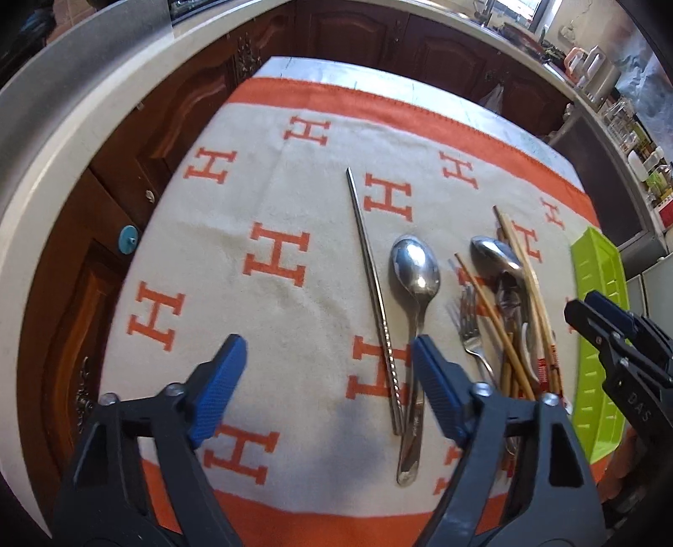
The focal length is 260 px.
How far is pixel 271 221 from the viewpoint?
20.1 cm

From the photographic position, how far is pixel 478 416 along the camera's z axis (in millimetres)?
60

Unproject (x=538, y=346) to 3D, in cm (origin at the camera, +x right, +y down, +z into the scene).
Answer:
(18.7, 7.3, 16.7)

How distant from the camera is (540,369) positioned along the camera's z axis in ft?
0.523

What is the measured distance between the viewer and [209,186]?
208mm

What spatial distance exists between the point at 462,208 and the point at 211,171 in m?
0.247

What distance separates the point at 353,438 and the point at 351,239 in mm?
148

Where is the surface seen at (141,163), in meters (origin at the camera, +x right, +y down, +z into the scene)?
(-0.232, -0.124, 0.238)

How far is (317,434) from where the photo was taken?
14.4 cm

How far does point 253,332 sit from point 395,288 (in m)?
0.108

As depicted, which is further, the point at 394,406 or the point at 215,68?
the point at 215,68

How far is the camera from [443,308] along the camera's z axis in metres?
0.188

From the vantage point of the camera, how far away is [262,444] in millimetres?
137

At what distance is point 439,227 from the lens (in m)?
0.218

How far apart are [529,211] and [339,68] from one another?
34.9 centimetres

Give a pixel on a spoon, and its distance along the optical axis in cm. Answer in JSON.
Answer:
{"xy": [414, 269], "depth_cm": 18.7}

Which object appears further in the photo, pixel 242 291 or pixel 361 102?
pixel 361 102

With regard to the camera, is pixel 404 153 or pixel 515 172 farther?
pixel 515 172
